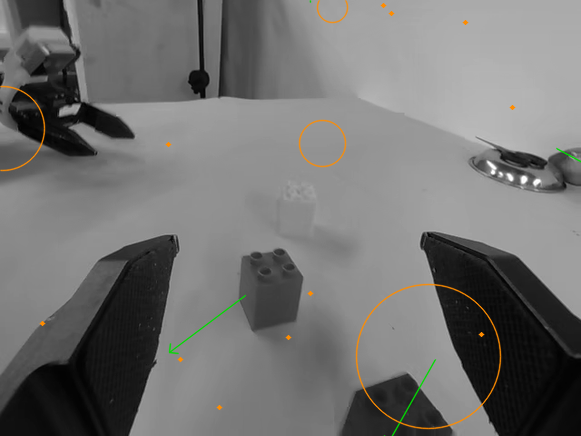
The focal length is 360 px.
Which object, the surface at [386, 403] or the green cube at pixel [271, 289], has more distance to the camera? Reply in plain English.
That would be the green cube at pixel [271, 289].

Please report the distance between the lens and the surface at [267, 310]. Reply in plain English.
The camera is 22.5 cm from the surface at [267, 310].

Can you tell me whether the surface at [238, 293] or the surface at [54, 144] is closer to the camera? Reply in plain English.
The surface at [238, 293] is closer to the camera.

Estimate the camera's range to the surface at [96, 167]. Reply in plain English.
Its depth is about 39.9 cm.

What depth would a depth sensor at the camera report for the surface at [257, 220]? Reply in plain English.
The surface at [257, 220] sits about 34.9 cm away.

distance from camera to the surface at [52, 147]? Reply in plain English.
Maybe 39.4 cm.

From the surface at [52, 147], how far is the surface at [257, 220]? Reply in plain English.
Around 25.0 cm, point to point.

